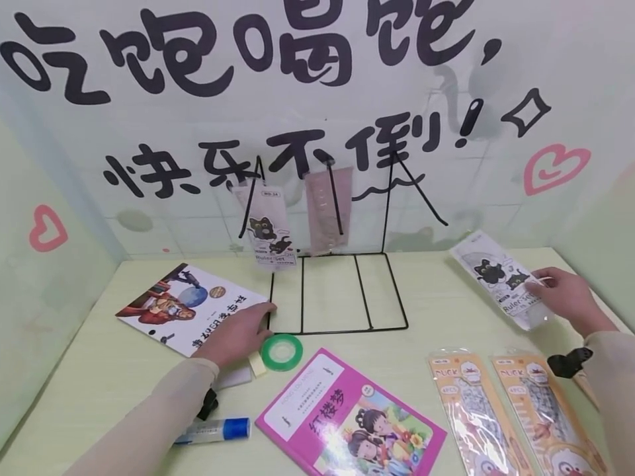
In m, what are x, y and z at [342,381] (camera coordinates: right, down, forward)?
(0.038, 0.243, 0.470)

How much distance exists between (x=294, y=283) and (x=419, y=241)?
0.292 meters

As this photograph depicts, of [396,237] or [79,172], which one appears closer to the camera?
[79,172]

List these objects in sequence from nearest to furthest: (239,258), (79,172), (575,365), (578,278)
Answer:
(575,365) → (578,278) → (79,172) → (239,258)

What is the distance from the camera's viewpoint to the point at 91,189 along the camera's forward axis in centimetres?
54.8

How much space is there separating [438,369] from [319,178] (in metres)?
0.389

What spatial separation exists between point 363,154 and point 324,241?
200 mm

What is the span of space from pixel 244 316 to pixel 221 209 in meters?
0.230

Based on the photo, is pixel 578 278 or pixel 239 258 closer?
pixel 578 278

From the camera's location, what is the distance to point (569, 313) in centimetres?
43.8

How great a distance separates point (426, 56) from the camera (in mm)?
398

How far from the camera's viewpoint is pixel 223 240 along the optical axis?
2.143ft

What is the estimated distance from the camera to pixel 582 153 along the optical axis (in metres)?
0.531

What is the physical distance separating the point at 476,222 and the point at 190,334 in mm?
598

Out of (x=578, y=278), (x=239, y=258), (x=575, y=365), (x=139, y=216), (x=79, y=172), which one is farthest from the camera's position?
(x=239, y=258)

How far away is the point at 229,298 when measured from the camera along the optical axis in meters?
0.603

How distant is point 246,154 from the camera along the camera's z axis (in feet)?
1.634

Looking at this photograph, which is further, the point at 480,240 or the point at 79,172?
the point at 480,240

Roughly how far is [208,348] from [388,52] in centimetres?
49.5

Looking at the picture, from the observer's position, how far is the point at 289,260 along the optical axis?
56.4 centimetres

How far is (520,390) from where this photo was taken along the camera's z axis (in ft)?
1.506

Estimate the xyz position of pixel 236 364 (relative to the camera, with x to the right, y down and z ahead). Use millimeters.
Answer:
(-131, 228, 501)

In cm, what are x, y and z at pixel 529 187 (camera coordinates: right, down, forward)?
(39.8, -10.5, 57.5)
